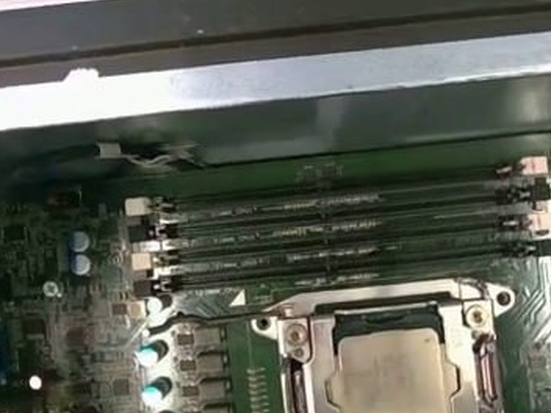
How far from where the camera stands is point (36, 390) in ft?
0.802

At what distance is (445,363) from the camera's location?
0.761 ft

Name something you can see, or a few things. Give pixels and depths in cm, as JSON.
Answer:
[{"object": "cpu", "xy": [388, 377], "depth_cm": 23.2}]

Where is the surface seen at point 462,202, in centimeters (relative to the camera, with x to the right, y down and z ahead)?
(7.2, -0.2, 23.8)

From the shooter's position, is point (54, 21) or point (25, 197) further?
point (25, 197)

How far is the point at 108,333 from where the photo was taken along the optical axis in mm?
247

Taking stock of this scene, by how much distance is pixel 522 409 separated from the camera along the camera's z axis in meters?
0.236

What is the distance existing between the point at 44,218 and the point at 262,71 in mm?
179

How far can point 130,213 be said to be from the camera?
23.0 centimetres

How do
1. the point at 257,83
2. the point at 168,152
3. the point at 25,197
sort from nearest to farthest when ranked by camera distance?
the point at 257,83
the point at 168,152
the point at 25,197

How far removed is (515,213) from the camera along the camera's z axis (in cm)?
23.5

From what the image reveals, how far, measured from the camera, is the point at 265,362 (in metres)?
0.243

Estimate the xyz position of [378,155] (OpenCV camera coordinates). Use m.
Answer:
(0.039, -0.019, 0.235)

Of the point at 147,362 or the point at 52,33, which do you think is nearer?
the point at 52,33

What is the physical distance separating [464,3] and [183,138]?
0.137m

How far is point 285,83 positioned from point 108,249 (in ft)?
0.556

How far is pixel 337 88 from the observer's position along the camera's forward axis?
0.096 metres
